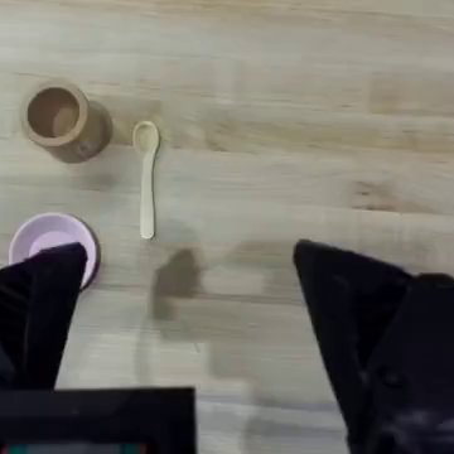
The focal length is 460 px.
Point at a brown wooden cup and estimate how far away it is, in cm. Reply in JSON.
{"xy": [77, 140], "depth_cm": 38.7}
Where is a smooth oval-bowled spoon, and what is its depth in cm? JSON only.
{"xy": [145, 131], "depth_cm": 43.3}
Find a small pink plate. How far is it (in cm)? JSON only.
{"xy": [52, 228], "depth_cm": 42.3}
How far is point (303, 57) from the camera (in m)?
0.439
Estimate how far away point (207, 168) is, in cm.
42.9
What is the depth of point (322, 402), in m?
0.400
